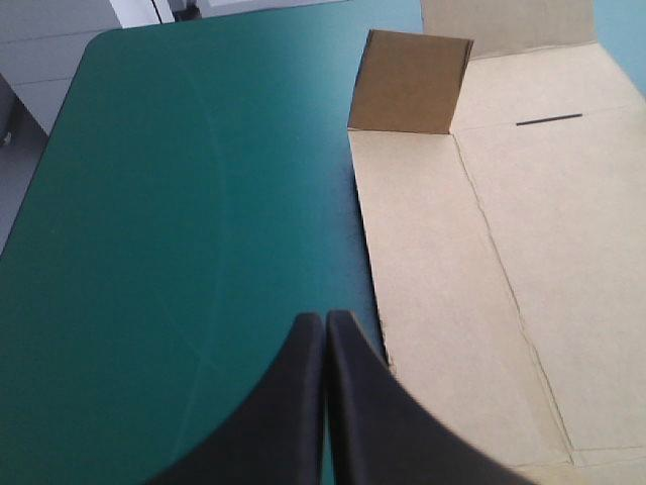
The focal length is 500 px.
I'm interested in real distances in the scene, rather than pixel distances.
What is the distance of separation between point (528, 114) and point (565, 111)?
3.3 centimetres

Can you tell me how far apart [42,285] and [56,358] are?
0.219ft

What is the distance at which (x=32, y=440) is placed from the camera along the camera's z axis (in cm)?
32.2

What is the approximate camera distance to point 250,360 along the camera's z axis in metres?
0.34

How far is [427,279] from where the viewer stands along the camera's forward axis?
0.36m

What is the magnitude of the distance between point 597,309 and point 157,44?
51.8 cm

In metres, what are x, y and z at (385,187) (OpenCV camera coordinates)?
(0.055, -0.025, 0.418)

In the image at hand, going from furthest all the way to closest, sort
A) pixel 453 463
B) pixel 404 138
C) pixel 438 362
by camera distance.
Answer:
pixel 404 138, pixel 438 362, pixel 453 463

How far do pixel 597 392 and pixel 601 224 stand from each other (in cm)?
13.1

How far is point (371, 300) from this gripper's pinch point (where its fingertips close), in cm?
24.8

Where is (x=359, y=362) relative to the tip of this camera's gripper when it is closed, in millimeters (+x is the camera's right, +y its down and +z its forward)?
(6, -5, -29)

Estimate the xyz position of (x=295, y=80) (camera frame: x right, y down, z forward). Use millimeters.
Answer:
(-25, -144, 524)

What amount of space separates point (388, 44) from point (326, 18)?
0.669 feet

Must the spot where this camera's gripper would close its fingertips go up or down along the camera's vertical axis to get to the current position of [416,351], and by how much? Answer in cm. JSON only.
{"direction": "down", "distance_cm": 5.7}

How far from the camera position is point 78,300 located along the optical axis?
1.253 feet

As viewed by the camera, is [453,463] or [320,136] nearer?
[453,463]

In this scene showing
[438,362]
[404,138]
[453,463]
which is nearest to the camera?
[453,463]

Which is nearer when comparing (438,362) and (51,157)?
(438,362)

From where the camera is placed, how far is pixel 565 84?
480mm

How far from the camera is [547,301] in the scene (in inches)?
13.62

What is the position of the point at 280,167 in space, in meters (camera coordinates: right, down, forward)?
(-0.035, -0.046, 0.449)

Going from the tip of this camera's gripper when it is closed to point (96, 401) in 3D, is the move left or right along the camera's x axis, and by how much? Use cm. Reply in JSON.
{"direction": "left", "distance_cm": 14.9}

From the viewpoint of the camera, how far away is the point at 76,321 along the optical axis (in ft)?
1.22

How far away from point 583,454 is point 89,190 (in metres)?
0.42

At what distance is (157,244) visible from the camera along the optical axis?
40.8cm

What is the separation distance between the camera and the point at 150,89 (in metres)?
0.53

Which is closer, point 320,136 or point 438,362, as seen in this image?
point 438,362
